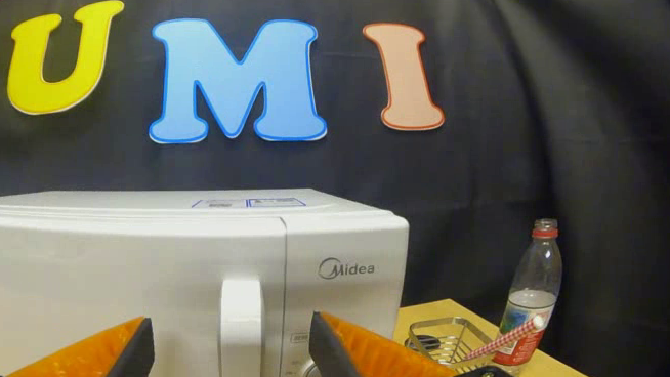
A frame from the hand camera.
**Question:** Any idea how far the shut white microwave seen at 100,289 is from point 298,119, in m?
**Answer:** Around 0.522 meters.

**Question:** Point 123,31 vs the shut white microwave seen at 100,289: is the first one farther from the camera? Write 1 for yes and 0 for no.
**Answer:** 1

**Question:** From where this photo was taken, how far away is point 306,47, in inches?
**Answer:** That's 24.9 inches.

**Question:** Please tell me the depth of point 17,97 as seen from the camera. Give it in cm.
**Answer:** About 45.1 centimeters from the camera.

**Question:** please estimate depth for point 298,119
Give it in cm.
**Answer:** Estimated at 61.4 centimeters.

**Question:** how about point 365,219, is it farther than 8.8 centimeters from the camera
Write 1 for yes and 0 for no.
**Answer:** 1

